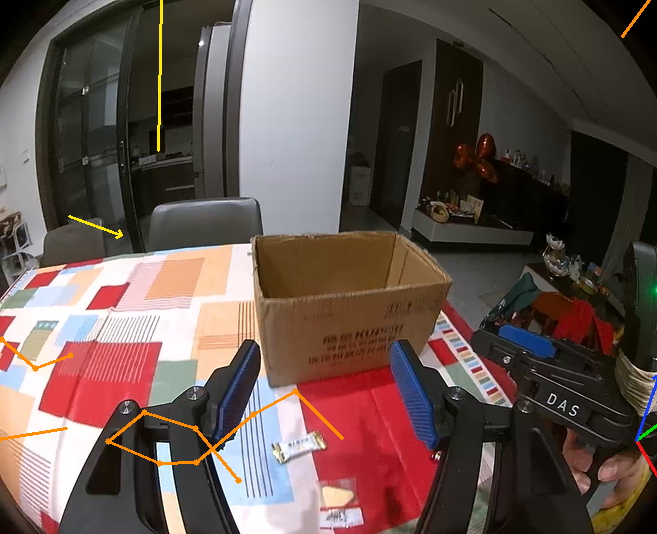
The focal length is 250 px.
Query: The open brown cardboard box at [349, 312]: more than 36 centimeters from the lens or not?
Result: No
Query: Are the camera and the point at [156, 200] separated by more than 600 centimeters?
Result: No
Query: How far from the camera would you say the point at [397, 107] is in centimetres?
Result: 252.5 centimeters
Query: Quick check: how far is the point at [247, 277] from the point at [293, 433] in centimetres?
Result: 35.8 centimeters
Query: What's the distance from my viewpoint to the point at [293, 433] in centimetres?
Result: 25.9 centimeters
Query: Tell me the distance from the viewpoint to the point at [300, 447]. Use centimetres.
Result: 23.7 centimeters
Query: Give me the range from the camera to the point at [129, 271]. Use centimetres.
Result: 51.5 centimeters
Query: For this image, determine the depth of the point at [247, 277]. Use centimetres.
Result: 53.4 centimeters
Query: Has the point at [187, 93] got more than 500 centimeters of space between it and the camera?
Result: No
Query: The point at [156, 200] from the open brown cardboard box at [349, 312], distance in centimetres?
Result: 356.0 centimeters
